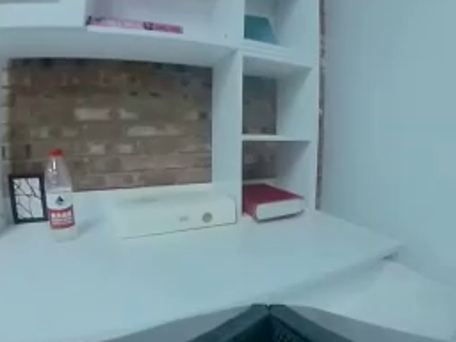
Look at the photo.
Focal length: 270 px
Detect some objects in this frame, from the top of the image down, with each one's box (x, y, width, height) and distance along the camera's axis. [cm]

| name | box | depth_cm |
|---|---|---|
| teal book | [244, 14, 34, 31] | 95.1 |
| plastic water bottle | [45, 150, 32, 90] | 54.8 |
| black picture frame | [7, 173, 39, 51] | 65.8 |
| red book | [242, 183, 63, 40] | 78.9 |
| white box | [112, 191, 125, 48] | 64.6 |

